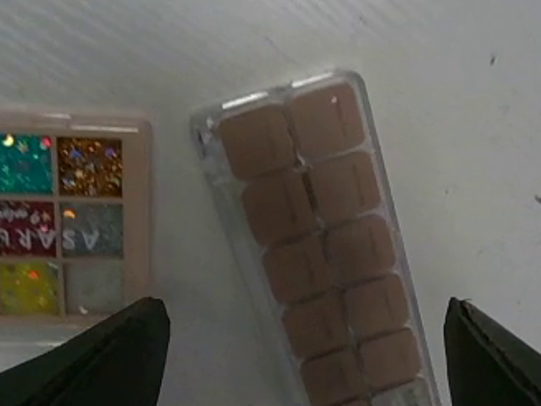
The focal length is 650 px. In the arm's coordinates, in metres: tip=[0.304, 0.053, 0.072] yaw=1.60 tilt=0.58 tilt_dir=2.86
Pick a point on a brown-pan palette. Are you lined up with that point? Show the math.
Brown-pan palette: at (292, 164)
Spot straight below the gripper: (279, 241)
Gap right in the picture: about 0.004 m
Gap up in the picture: about 0.024 m
Picture right, in the arm's axes = (cos(yaw), sin(yaw)) = (cos(1.60), sin(1.60)) = (-0.029, 1.000)
Picture up, in the arm's axes = (-sin(yaw), cos(yaw)) = (-1.000, -0.029)
Move = gap right * picture right + gap up * picture up = 0.004 * (-0.029, 1.000) + 0.024 * (-1.000, -0.029) = (-0.024, 0.003) m
New position = tip + move = (0.304, 0.053) + (-0.024, 0.003) = (0.280, 0.056) m
Length of the move = sqrt((-0.024)^2 + 0.003^2) = 0.024 m
Lined up (within 0.02 m)? 0.024 >= 0.02, so no
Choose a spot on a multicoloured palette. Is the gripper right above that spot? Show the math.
Multicoloured palette: at (18, 210)
Spot straight below the gripper: (279, 241)
Gap right in the picture: about -0.074 m
Gap up in the picture: about 0.012 m
Picture right, in the arm's axes = (cos(yaw), sin(yaw)) = (cos(1.60), sin(1.60)) = (-0.029, 1.000)
Picture up, in the arm's axes = (-sin(yaw), cos(yaw)) = (-1.000, -0.029)
Move = gap right * picture right + gap up * picture up = -0.074 * (-0.029, 1.000) + 0.012 * (-1.000, -0.029) = (-0.010, -0.074) m
New position = tip + move = (0.304, 0.053) + (-0.010, -0.074) = (0.294, -0.021) m
Length of the move = sqrt((-0.010)^2 + (-0.074)^2) = 0.075 m
Lined up (within 0.02 m)? 0.075 >= 0.02, so no
